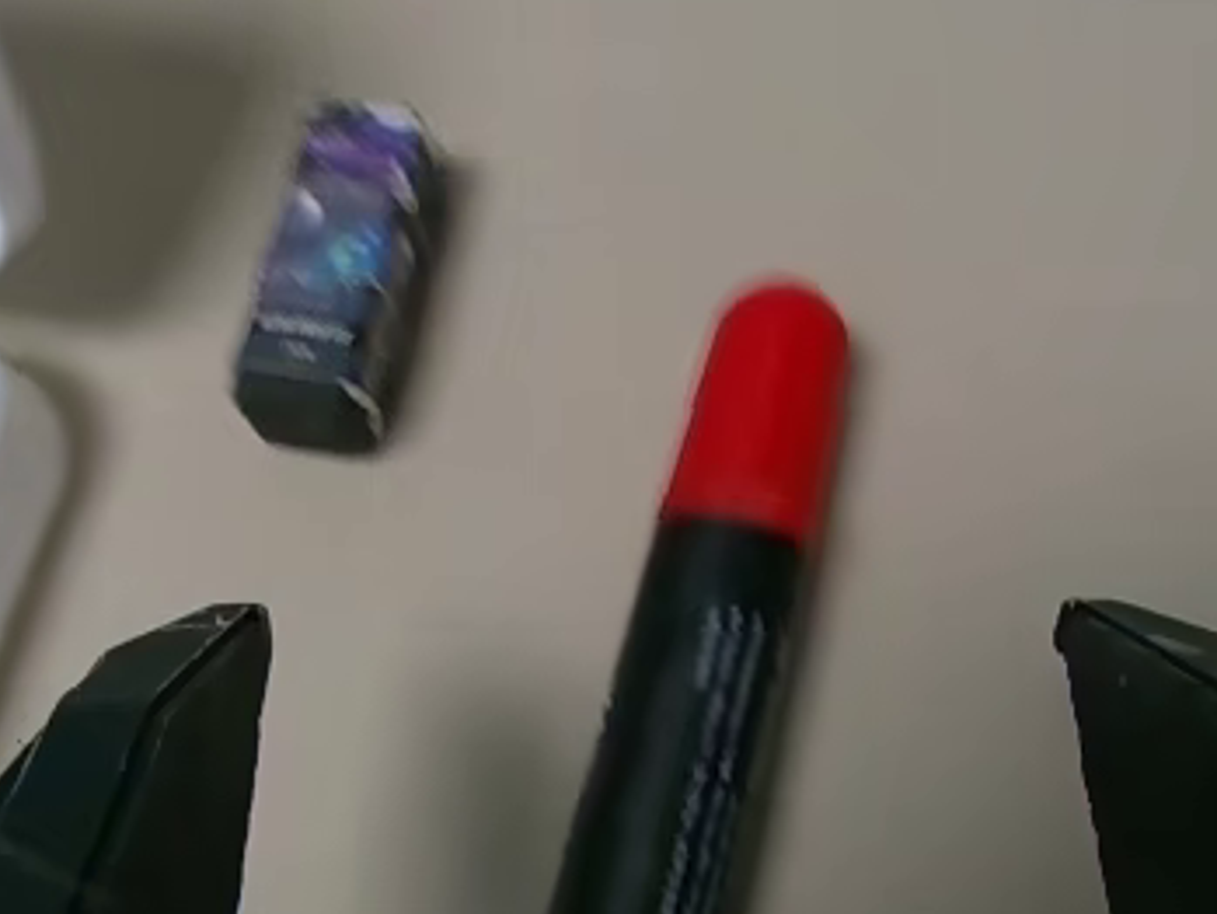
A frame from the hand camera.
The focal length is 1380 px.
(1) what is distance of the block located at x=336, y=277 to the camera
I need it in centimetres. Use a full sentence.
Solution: Looking through the camera, the block located at x=336, y=277 is about 17 cm away.
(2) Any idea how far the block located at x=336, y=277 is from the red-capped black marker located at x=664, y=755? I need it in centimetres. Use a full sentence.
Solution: The distance separating the block located at x=336, y=277 and the red-capped black marker located at x=664, y=755 is roughly 7 cm.
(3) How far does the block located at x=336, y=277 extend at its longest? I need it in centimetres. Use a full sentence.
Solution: Tip to tip, the block located at x=336, y=277 measures about 4 cm.
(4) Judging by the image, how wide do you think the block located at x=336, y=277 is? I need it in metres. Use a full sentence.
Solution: A gripper closing on the block located at x=336, y=277 needs an opening of about 0.02 m.
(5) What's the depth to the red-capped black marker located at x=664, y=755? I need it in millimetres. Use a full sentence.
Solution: From the viewpoint of this photo, the red-capped black marker located at x=664, y=755 is 140 mm away.
